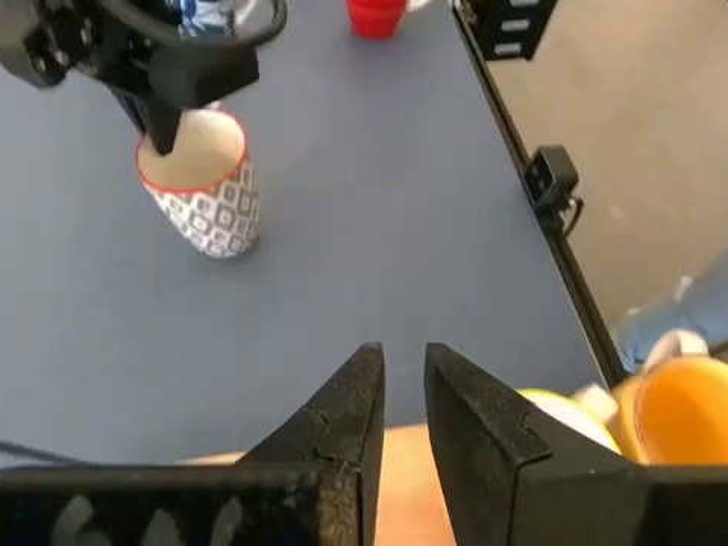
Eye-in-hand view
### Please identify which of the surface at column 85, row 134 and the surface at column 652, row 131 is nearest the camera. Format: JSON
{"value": "surface at column 85, row 134"}

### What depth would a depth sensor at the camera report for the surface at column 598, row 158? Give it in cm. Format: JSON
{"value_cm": 182.9}

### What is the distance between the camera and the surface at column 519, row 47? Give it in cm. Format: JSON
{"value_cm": 88.1}

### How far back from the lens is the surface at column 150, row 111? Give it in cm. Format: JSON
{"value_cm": 35.4}

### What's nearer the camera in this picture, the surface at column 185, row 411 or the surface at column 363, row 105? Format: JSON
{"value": "surface at column 185, row 411"}

